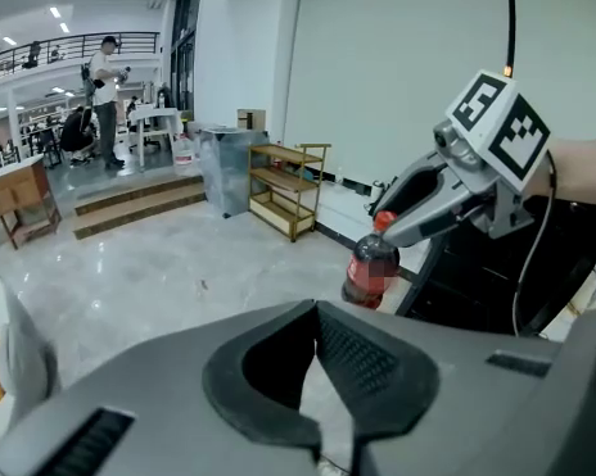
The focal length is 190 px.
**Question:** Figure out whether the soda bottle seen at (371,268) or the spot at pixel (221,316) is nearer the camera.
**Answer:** soda bottle seen at (371,268)

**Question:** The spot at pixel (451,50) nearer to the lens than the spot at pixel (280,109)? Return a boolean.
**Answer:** True

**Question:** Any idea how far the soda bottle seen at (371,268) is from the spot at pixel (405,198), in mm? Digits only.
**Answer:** 100

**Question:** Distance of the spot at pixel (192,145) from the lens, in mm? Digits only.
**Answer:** 2152

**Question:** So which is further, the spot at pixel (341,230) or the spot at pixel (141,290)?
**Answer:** spot at pixel (341,230)

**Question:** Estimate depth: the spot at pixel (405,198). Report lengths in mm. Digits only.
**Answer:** 221

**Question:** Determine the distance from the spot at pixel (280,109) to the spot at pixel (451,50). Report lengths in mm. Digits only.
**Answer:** 1555

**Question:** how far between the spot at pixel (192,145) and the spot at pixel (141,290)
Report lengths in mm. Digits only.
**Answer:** 1850

